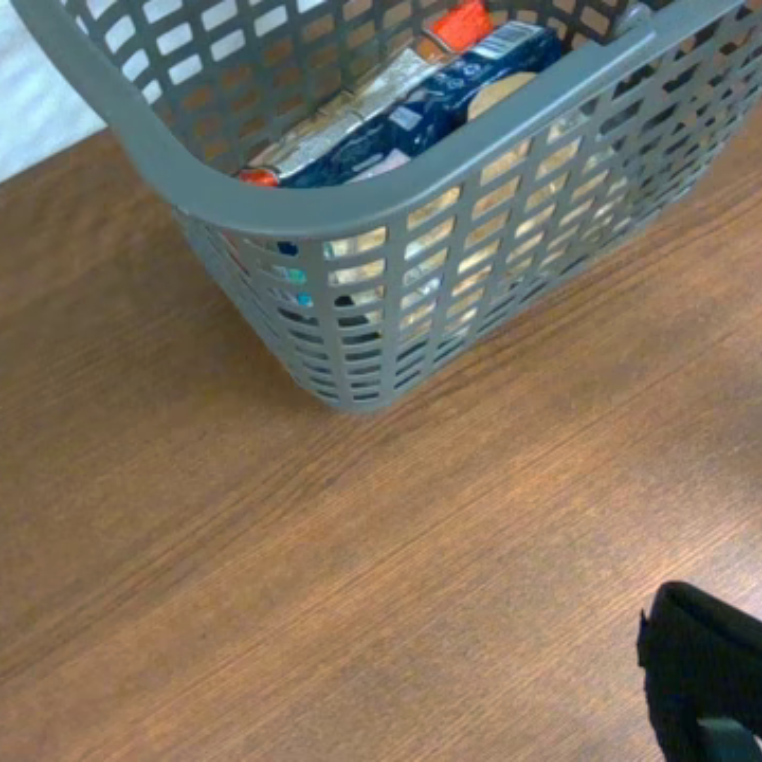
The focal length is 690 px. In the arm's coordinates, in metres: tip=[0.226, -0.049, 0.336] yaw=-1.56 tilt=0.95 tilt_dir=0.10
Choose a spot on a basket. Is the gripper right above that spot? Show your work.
Basket: at (540, 180)
Spot straight below the gripper: (375, 717)
Error right in the picture ≈ 0.086 m
Error up in the picture ≈ 0.207 m
Picture right, in the arm's axes = (cos(yaw), sin(yaw)) = (cos(-1.56), sin(-1.56)) = (0.011, -1.000)
Picture up, in the arm's axes = (-sin(yaw), cos(yaw)) = (1.000, 0.011)
Move = error right · picture right + error up · picture up = 0.086 · (0.011, -1.000) + 0.207 · (1.000, 0.011) = (0.208, -0.084) m
Goal = tip + move = (0.226, -0.049) + (0.208, -0.084) = (0.434, -0.133) m
Distance to move = √(0.208² + (-0.084)²) = 0.224 m
Lined up (within 0.02 m)? 0.224 ≥ 0.02, so no
